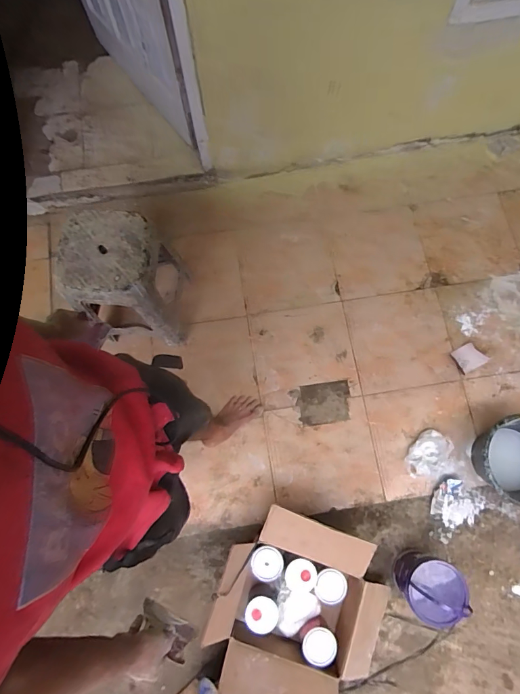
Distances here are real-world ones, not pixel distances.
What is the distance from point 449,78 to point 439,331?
37.62 inches

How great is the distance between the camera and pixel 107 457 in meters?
0.46

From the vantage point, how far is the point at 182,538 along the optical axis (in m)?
1.41

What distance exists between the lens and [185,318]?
5.345 feet

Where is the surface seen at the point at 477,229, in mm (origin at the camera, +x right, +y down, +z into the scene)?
(960, -518, 1719)

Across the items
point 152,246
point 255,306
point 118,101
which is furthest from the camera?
point 118,101

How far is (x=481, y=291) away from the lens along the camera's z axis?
1.63 m

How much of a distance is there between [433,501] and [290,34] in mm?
1667

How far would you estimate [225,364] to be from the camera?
1.57 m

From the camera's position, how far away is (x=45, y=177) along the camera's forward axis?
173.7cm

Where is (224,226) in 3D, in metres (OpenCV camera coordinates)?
(-0.162, -0.548, 1.778)

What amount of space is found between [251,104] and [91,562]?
1545 millimetres

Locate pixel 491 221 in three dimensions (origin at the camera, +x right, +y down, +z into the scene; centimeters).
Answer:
(102.5, -55.7, 172.9)

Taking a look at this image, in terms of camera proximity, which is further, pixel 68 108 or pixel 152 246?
pixel 68 108

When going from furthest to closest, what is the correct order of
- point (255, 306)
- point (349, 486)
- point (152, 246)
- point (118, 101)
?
1. point (118, 101)
2. point (255, 306)
3. point (349, 486)
4. point (152, 246)

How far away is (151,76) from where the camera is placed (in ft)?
5.52

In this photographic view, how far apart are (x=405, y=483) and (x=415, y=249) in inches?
38.00

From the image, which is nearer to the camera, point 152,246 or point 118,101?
point 152,246

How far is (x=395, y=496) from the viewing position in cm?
142.6

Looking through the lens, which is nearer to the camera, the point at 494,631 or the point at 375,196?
the point at 494,631

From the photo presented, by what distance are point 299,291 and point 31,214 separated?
1.28 metres

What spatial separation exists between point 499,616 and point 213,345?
55.21 inches

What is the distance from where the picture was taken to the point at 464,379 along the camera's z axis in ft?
5.06
